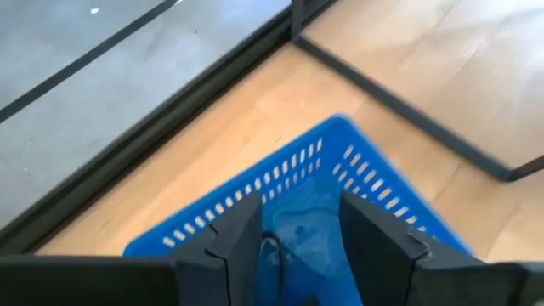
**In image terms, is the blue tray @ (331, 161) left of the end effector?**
no

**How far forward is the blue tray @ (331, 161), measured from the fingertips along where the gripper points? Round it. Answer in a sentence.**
Depth-wise, along the approach, the blue tray @ (331, 161) lies in front of the fingers by 9 centimetres.

